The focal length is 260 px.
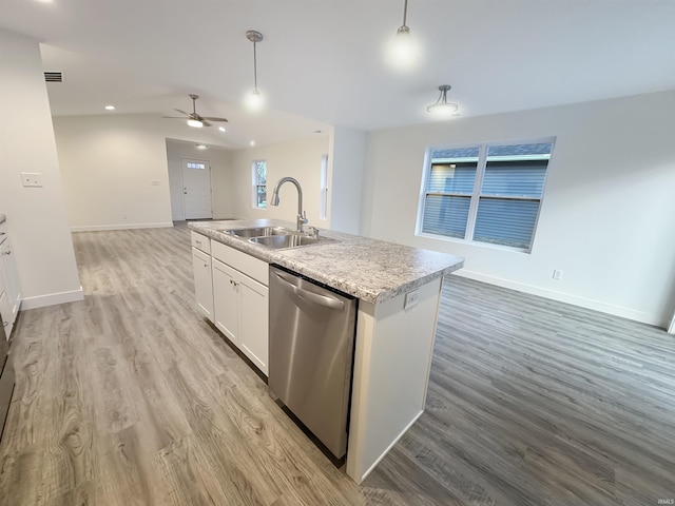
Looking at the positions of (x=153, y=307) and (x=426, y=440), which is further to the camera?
(x=153, y=307)

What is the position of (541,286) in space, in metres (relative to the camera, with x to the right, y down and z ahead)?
(2.83, 0.46, 3.62)

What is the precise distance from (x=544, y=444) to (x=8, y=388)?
3010 millimetres

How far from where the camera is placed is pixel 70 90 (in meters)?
4.20

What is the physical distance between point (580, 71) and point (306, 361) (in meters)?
3.57

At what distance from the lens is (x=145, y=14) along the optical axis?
2.27m

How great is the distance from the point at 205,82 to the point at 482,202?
4539mm

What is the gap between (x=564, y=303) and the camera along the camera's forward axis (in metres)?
3.43

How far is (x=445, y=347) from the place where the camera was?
7.61 ft

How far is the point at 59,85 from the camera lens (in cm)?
397

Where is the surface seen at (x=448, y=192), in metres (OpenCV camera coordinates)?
(1.93, -1.05, 4.52)

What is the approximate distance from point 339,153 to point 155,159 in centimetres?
531

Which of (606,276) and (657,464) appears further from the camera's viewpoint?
(606,276)

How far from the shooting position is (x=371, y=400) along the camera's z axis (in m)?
1.12

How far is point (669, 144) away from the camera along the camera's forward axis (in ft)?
8.93

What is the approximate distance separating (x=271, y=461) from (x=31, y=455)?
1116mm

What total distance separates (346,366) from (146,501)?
3.24 ft

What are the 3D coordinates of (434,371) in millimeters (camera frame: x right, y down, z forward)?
(737, 906, 1994)

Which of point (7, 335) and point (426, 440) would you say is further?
point (7, 335)

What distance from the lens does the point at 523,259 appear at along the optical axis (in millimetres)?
3730

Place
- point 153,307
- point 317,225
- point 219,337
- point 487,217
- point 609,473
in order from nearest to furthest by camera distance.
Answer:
point 609,473
point 219,337
point 153,307
point 487,217
point 317,225

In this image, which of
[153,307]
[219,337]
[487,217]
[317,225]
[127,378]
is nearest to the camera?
[127,378]

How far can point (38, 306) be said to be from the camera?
2668mm
